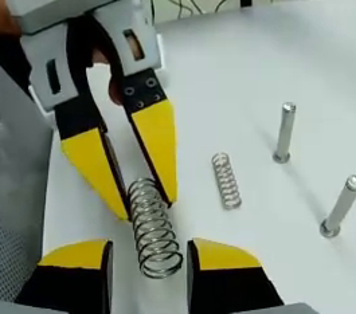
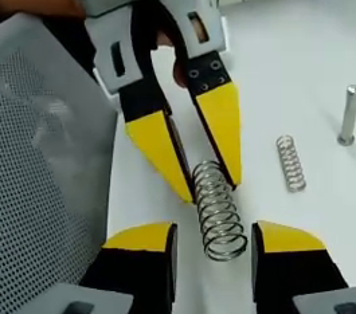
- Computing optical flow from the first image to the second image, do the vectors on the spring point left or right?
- Right.
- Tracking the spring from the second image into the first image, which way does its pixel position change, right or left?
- Left.
